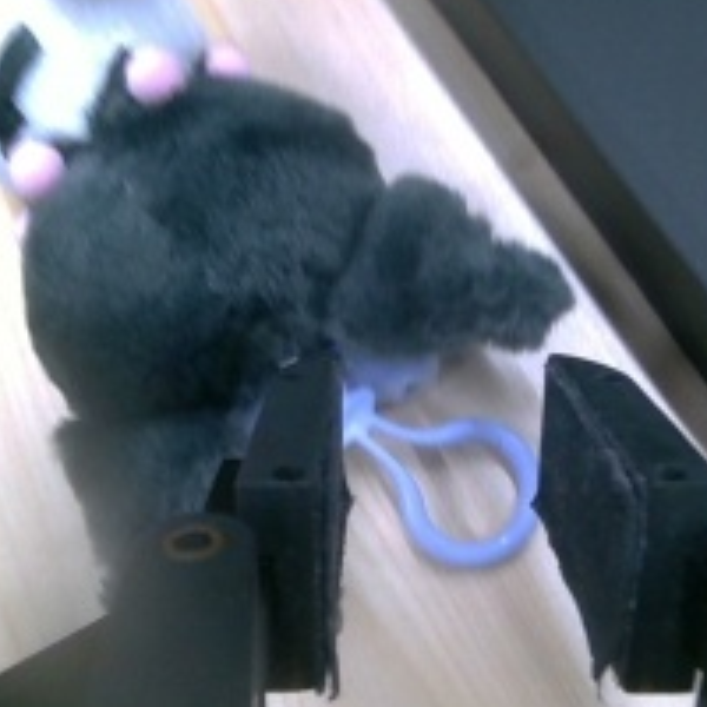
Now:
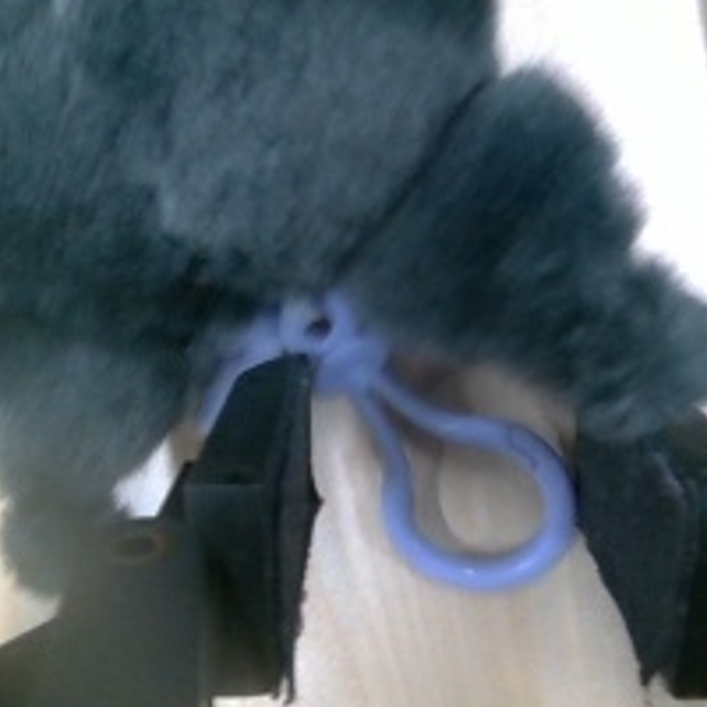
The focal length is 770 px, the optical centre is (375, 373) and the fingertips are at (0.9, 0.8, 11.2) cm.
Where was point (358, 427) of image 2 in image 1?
[361, 465]
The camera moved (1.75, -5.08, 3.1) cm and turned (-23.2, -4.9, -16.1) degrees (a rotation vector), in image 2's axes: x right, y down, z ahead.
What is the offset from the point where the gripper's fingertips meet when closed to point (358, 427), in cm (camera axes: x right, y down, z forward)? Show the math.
Same point in image 1: (361, 465)
Lens distortion: small
Corrected for the turn = (361, 465) rotated by (23.2, 4.9, 16.1) degrees = (447, 152)
Disparity in y = 152 - 427 = -275 px
Pixels from centre = 152 - 373 = -221 px
Depth = (focal length * move down - pixels from centre * move ahead) / disparity = (770 * (-5.08) - (-221) * 3.1) / (-275) = (-3911.6 - (-685.1)) / (-275) = -3226.5 / (-275) = 11.7 cm
Right of the camera = (x - centre x) * depth / focal length = (358 - 375) * 11.7 / 770 = -0.3 cm
Down from the camera = (y - centre y) * depth / focal length = (427 - 373) * 11.7 / 770 = 0.8 cm
Offset = (right, down, depth) - fingertips = (-0.3, 0.8, 11.7) - (0.9, 0.8, 11.2) = (-1.2, 0.0, 0.5) cm
Between the fingers? yes
